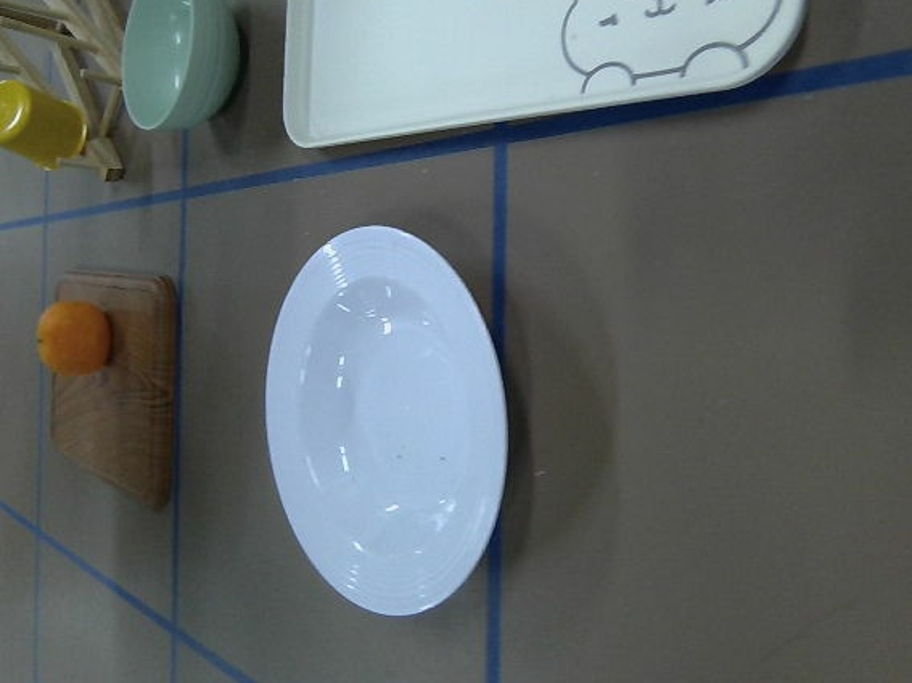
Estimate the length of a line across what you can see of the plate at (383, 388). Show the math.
Physical span ≈ 21.9 cm
Edge pixels: (386, 227), (386, 614)
Span in the image = 614 - 227 = 387 px
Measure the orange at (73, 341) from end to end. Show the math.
Physical span ≈ 7.4 cm
Edge pixels: (73, 301), (73, 375)
Span in the image = 375 - 301 = 74 px
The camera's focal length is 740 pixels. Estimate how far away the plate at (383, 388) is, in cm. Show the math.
Depth = focal length × physical span / span in the image = 740 × 21.9 / 387 = 41.9 cm
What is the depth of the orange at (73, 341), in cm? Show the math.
Depth = focal length × physical span / span in the image = 740 × 7.4 / 74 = 74.0 cm
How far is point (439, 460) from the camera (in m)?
0.429
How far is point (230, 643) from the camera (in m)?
0.605
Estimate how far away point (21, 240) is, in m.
1.014
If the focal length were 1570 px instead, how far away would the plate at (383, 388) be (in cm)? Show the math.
Depth = focal length × physical span / span in the image = 1570 × 21.9 / 387 = 88.8 cm
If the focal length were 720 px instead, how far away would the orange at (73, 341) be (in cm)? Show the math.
Depth = focal length × physical span / span in the image = 720 × 7.4 / 74 = 72.0 cm
